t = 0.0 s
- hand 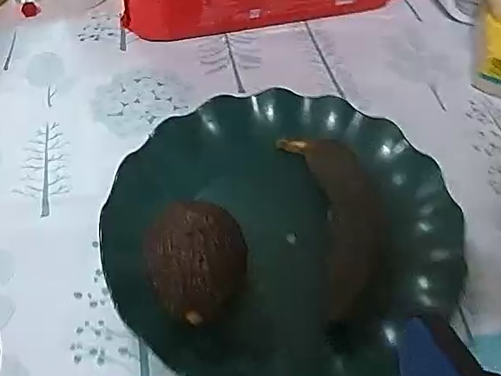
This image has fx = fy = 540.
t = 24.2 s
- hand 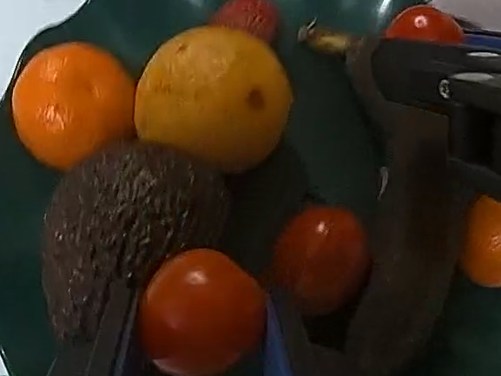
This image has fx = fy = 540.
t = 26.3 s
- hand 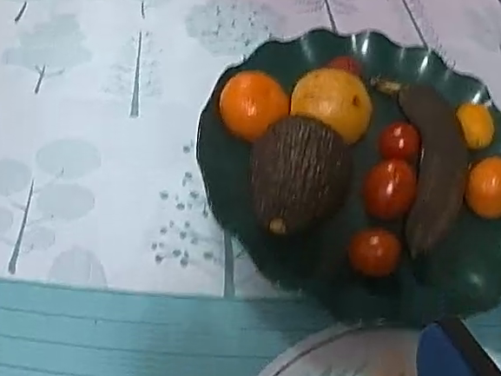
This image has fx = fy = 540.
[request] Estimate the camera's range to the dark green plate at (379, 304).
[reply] 277 mm.
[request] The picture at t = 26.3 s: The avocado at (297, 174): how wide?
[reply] 58 mm.
